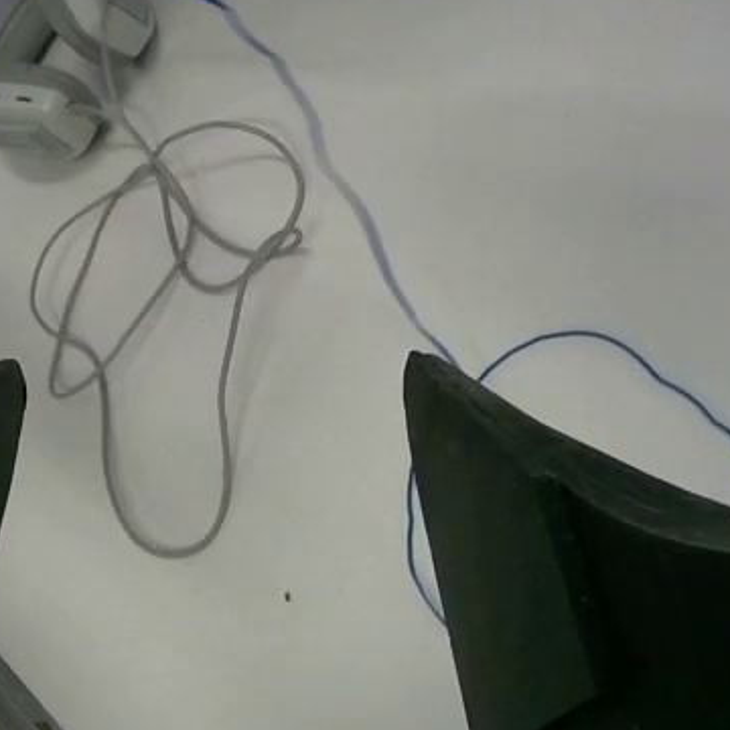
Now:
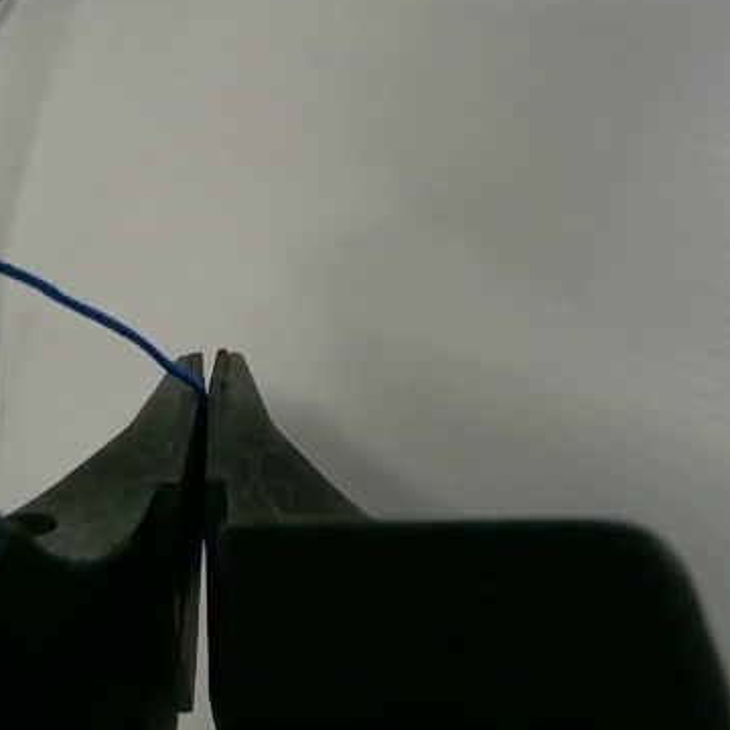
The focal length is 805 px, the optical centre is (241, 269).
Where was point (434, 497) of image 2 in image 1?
hidden
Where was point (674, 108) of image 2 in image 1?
[589, 375]
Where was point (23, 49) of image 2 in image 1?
[270, 293]
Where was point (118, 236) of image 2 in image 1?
[319, 402]
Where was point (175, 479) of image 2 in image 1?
on the gripper
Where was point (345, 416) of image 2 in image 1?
hidden
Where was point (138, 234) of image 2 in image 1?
[331, 402]
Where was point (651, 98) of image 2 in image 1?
[580, 369]
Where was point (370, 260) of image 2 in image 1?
hidden
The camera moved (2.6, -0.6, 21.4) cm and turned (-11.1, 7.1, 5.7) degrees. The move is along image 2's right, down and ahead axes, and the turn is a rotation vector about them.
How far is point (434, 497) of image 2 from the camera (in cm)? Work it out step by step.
In image 1: hidden, so can't triangulate
Estimated depth ≈ 17.0 cm
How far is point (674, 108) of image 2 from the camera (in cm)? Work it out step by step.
In image 1: (589, 375)
Lens distortion: small
Corrected for the turn = (589, 375) rotated by (11.1, -7.1, -5.7) degrees = (476, 189)
Disparity in x = 476 - 674 = -198 px
Pixels from centre = 476 - 241 = 235 px
Depth = (focal length * move right - pixels from centre * move ahead) / disparity = (805 * 2.6 - 235 * 21.4) / (-198) = (2093 - 5029) / (-198) = -2936 / (-198) = 14.8 cm
